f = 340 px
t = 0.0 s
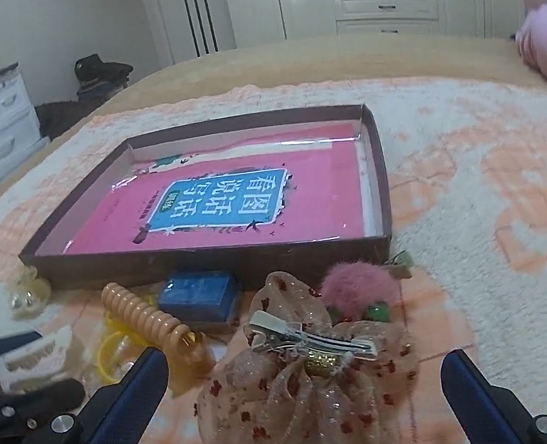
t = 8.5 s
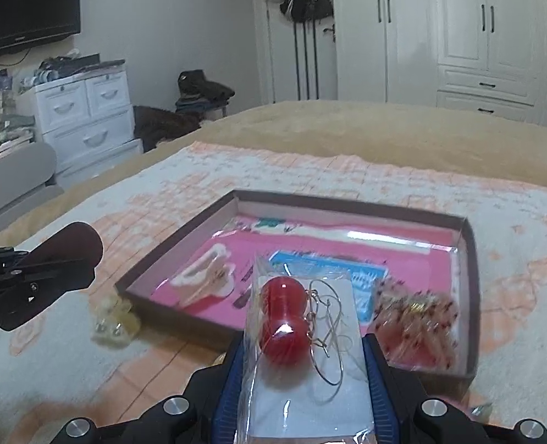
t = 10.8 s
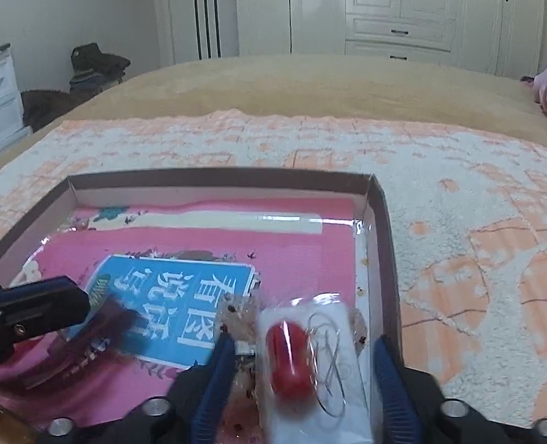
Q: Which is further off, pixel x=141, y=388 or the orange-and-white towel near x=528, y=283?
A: My answer is the orange-and-white towel near x=528, y=283.
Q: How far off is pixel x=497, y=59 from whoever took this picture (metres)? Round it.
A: About 1.95 m.
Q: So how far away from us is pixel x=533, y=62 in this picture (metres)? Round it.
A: Somewhere near 1.85 m.
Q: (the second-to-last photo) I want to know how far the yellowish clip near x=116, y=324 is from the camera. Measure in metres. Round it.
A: 0.26 m from the camera.
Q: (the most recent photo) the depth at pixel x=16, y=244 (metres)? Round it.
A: About 0.24 m.
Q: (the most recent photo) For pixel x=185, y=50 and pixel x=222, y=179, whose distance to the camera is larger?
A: Pixel x=185, y=50 is deeper.
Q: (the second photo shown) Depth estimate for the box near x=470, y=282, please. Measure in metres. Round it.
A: Estimated at 0.26 m.
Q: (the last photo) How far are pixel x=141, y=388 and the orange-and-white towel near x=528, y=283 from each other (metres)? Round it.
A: Roughly 0.26 m in a straight line.
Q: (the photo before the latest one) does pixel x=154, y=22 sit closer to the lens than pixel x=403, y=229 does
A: No
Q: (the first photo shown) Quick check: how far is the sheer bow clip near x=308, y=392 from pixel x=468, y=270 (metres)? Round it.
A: Approximately 0.14 m.
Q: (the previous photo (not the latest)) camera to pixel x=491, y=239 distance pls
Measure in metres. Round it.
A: Estimated at 0.35 m.
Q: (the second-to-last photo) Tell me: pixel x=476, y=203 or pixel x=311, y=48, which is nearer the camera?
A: That's pixel x=476, y=203.
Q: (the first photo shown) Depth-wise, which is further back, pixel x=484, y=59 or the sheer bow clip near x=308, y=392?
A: The farther one is pixel x=484, y=59.
